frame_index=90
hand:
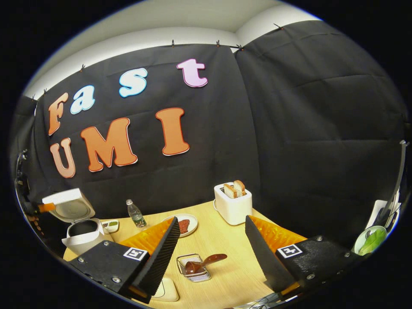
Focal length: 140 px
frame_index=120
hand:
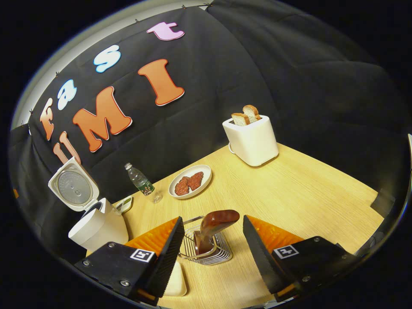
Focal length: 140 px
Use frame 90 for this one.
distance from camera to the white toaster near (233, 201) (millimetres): 496
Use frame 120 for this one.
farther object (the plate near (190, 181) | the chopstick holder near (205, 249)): plate
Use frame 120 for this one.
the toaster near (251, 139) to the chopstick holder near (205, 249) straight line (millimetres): 344
